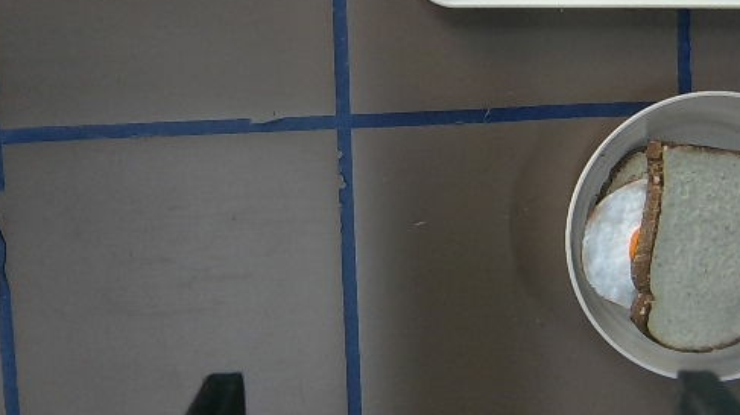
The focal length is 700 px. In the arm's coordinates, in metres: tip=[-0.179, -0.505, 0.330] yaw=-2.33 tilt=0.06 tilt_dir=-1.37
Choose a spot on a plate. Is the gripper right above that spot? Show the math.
Plate: at (734, 120)
Spot straight below the gripper: (401, 190)
Gap right in the picture ≈ 0.230 m
Gap up in the picture ≈ 0.048 m
Picture right, in the arm's axes = (cos(yaw), sin(yaw)) = (cos(-2.33), sin(-2.33)) = (-0.688, -0.725)
Picture up, in the arm's axes = (-sin(yaw), cos(yaw)) = (0.725, -0.688)
Move = gap right × picture right + gap up × picture up = 0.230 × (-0.688, -0.725) + 0.048 × (0.725, -0.688) = (-0.123, -0.200) m
Goal = tip + move = (-0.179, -0.505) + (-0.123, -0.200) = (-0.302, -0.705) m
Length of the move = √((-0.123)² + (-0.200)²) = 0.235 m
Lined up (within 0.02 m)? 0.235 ≥ 0.02, so no
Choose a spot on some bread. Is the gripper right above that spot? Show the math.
Bread: at (724, 210)
Spot straight below the gripper: (401, 190)
Gap right in the picture ≈ 0.213 m
Gap up in the picture ≈ -0.011 m
Picture right, in the arm's axes = (cos(yaw), sin(yaw)) = (cos(-2.33), sin(-2.33)) = (-0.688, -0.725)
Picture up, in the arm's axes = (-sin(yaw), cos(yaw)) = (0.725, -0.688)
Move = gap right × picture right + gap up × picture up = 0.213 × (-0.688, -0.725) + (-0.011) × (0.725, -0.688) = (-0.155, -0.147) m
Goal = tip + move = (-0.179, -0.505) + (-0.155, -0.147) = (-0.334, -0.652) m
Length of the move = √((-0.155)² + (-0.147)²) = 0.214 m
Lined up (within 0.02 m)? 0.214 ≥ 0.02, so no
